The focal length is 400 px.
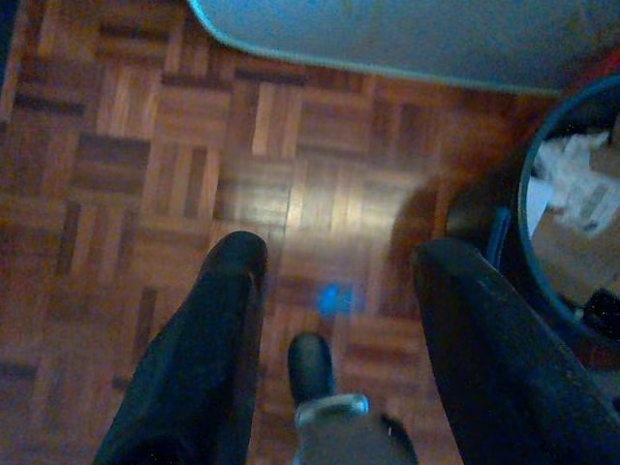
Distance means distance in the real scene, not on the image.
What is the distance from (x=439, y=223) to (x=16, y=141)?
0.71 m

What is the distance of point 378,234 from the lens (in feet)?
2.12

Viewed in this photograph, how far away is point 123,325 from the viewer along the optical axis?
62.5 centimetres

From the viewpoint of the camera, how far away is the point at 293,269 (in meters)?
0.64

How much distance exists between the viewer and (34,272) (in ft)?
2.07

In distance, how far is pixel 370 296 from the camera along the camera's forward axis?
25.25 inches

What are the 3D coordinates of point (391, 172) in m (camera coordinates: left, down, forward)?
(-0.130, -0.096, 0.653)

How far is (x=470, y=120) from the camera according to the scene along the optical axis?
65.8 cm

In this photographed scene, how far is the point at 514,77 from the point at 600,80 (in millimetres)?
250

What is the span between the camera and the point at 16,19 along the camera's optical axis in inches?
25.85

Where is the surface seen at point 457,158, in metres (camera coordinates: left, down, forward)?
(-0.241, -0.121, 0.655)

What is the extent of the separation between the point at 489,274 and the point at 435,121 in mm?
635

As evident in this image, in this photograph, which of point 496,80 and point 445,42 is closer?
point 445,42

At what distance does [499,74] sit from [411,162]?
7.47 inches

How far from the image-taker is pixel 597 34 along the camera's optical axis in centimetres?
49.6

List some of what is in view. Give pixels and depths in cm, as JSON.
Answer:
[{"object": "bin", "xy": [542, 165], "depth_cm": 49.9}]

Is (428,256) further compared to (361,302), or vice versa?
(361,302)

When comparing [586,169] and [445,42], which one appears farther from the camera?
[445,42]
